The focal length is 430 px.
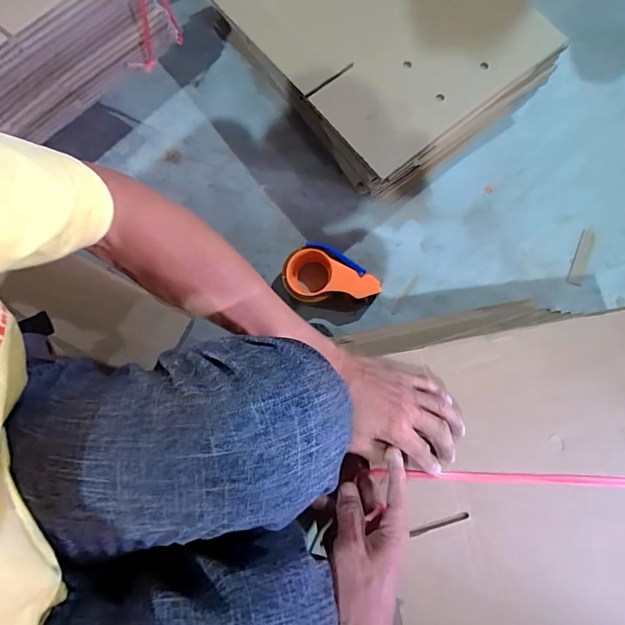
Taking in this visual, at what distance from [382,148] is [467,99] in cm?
16.2

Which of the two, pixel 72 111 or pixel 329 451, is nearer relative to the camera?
pixel 329 451

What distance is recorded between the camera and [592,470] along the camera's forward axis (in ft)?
1.65

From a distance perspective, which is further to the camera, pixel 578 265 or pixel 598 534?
pixel 578 265

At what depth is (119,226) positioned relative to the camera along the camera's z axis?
35.6 centimetres

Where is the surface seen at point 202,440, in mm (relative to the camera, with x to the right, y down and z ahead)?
(-59, 67, 241)

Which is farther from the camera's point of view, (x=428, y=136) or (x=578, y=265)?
(x=578, y=265)

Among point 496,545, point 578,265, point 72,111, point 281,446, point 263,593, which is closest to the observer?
point 281,446

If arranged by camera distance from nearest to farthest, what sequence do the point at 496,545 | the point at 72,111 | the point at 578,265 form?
the point at 496,545, the point at 72,111, the point at 578,265

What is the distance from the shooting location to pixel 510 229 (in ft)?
2.43

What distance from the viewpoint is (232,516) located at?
0.821ft

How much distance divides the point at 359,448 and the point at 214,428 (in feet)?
0.77

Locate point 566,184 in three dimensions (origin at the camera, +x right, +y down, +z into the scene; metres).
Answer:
(0.458, -0.232, 0.741)

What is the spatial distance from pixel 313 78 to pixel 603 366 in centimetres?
56.3

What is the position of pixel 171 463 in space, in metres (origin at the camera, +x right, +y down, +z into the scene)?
(-0.077, 0.082, 0.250)

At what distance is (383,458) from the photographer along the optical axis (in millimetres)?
443

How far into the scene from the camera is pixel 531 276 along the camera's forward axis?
2.408ft

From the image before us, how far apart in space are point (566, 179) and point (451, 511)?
60.8cm

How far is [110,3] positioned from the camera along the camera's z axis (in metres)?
0.52

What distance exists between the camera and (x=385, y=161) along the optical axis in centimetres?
62.3

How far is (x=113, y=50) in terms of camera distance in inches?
22.67

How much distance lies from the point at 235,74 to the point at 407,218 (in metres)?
0.42

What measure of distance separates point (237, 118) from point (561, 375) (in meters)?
0.67
